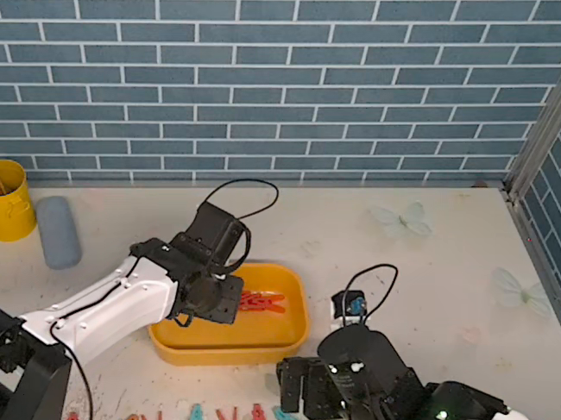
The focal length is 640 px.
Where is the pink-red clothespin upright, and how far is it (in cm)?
(258, 418), 91.7 cm
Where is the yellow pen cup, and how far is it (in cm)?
(9, 216), 108.1 cm
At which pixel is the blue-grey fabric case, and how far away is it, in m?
(57, 230), 1.129 m
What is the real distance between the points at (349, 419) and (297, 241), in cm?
50.0
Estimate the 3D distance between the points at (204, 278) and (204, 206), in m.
0.096
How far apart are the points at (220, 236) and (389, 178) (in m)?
0.633
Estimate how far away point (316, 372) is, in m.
0.717
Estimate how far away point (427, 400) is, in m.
0.600
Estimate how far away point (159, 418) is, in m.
0.926
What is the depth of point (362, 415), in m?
0.642
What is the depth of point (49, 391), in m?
0.506
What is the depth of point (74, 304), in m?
0.582
